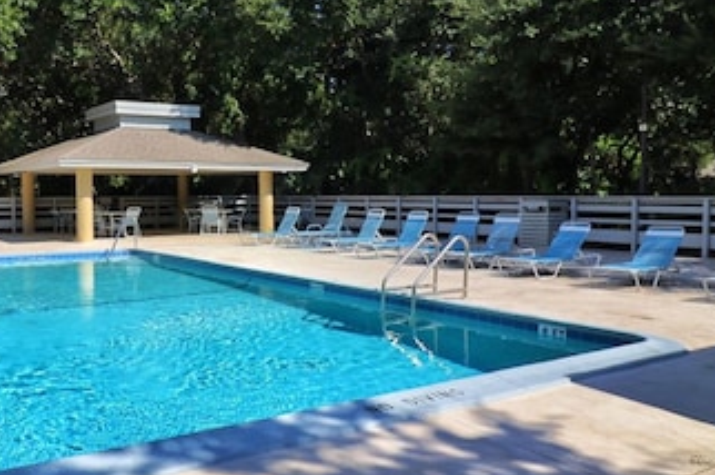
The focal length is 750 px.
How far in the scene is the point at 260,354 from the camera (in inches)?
303

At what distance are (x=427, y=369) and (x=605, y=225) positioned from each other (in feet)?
30.7

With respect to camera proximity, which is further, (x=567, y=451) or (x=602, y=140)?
(x=602, y=140)

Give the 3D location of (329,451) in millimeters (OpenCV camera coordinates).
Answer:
(-152, 1099, 3879)

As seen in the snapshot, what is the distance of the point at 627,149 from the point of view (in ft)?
75.5

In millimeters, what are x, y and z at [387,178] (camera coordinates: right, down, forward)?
(893, -1912, 24832)

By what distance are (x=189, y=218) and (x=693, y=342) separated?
17.3 meters

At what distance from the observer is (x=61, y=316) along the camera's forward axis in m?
9.29

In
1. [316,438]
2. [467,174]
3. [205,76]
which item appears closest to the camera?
[316,438]

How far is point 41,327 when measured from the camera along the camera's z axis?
860cm

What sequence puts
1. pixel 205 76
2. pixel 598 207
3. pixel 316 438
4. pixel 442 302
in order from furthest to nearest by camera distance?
1. pixel 205 76
2. pixel 598 207
3. pixel 442 302
4. pixel 316 438

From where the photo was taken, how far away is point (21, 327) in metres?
8.58

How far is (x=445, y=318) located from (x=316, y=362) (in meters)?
2.11

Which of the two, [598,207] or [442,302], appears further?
[598,207]

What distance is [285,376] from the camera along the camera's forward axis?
6.91 meters

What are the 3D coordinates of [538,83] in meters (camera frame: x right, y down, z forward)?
(4.27, -3.73, 18.95)

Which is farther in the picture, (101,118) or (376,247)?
(101,118)

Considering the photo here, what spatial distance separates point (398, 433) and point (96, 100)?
2580 centimetres

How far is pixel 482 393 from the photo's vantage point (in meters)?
4.97

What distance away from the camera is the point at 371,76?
2489cm

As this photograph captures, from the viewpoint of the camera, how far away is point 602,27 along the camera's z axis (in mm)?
17142

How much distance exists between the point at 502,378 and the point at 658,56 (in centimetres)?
1315

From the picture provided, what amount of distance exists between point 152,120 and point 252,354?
16.0m
